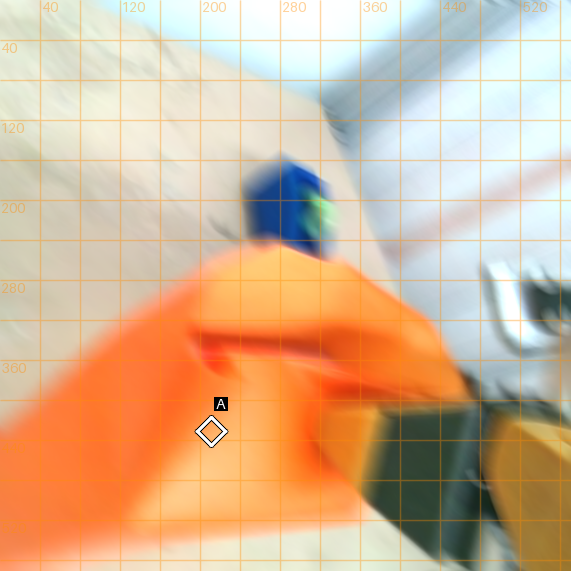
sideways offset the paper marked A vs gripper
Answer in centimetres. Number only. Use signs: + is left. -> +0.9
